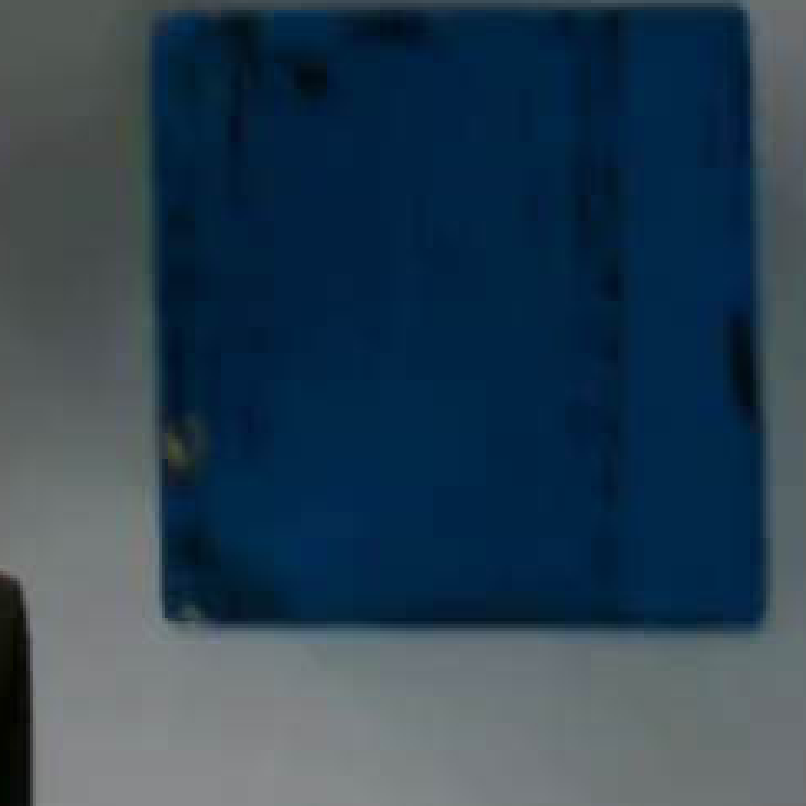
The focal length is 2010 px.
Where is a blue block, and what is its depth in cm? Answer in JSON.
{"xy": [457, 232], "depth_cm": 17.1}
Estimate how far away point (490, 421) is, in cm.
17.0
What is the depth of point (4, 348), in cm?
22.0
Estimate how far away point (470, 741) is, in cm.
21.9
